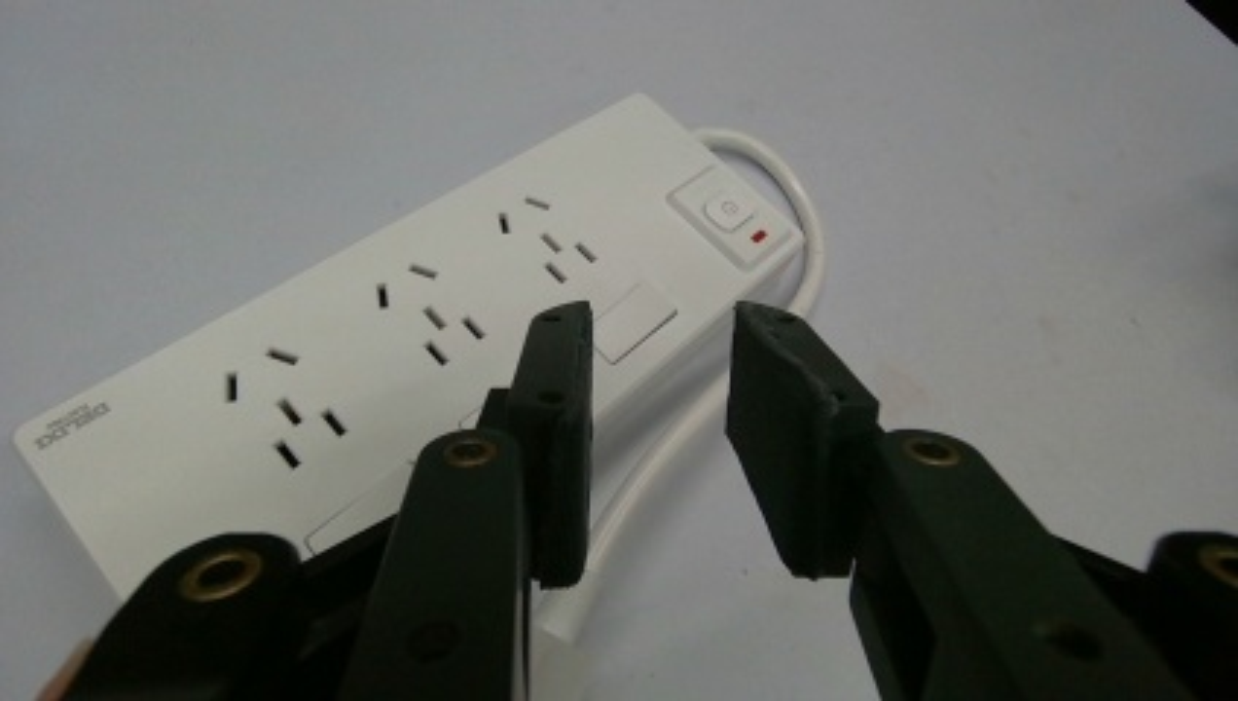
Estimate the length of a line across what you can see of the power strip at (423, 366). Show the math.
Real size ≈ 20.8 cm
Edges: (87, 546), (754, 190)
Apparent size = √((754 − 87)² + (546 − 190)²) = 756 px
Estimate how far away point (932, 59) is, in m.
0.330
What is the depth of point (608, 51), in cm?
27.8
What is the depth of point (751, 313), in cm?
10.5
